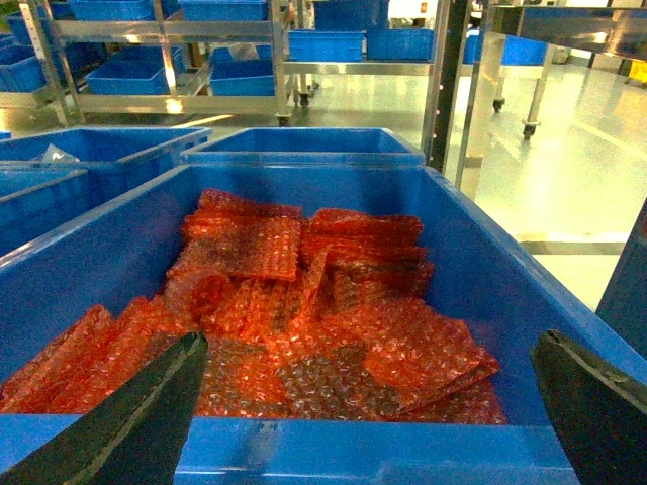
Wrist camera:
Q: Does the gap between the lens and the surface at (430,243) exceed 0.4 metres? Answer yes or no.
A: yes
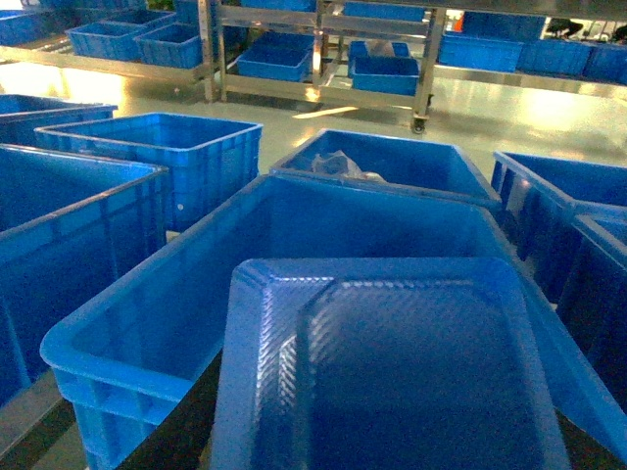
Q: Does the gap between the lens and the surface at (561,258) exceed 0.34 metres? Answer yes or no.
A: yes
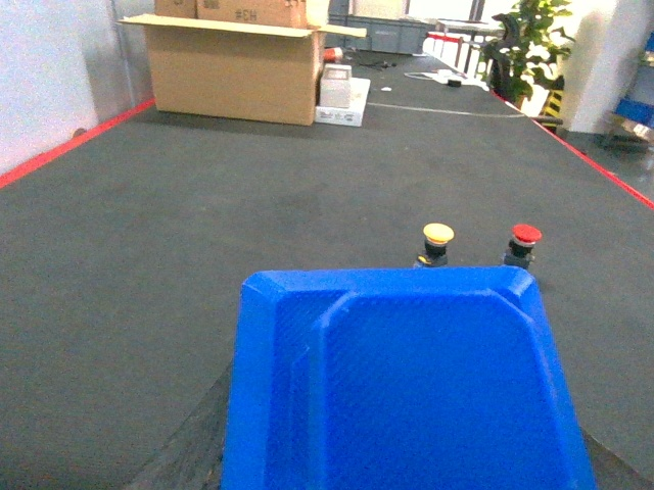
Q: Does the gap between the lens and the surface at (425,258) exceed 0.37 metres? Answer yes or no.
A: yes
